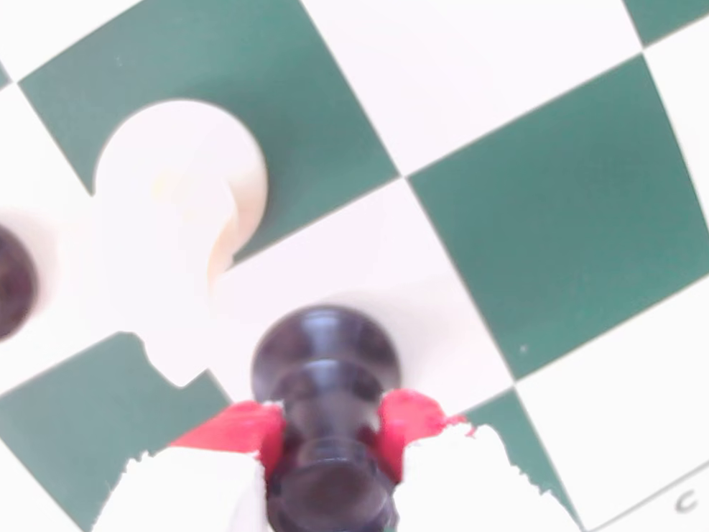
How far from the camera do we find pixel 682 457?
13.7 centimetres

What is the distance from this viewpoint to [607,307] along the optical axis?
0.124 meters

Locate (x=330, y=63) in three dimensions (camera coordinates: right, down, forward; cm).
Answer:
(-0.3, -2.5, 10.6)

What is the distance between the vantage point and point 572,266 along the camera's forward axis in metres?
0.120

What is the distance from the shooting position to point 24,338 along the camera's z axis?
0.119 meters

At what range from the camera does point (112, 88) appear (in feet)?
0.346

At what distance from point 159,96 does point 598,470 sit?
89mm

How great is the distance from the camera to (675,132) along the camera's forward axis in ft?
0.371

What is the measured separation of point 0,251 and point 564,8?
79mm

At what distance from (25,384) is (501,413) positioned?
0.231 ft

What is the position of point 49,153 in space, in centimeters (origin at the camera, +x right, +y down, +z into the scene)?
(-3.9, -1.4, 10.8)

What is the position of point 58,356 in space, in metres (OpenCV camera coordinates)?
(-0.042, 0.013, 0.121)

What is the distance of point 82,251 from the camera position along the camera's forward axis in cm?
11.4

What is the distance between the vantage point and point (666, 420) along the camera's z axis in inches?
5.26

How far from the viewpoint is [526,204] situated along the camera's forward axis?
116 millimetres

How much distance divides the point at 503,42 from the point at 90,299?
65mm

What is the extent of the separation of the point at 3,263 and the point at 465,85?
64 millimetres

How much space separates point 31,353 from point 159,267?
0.167 ft
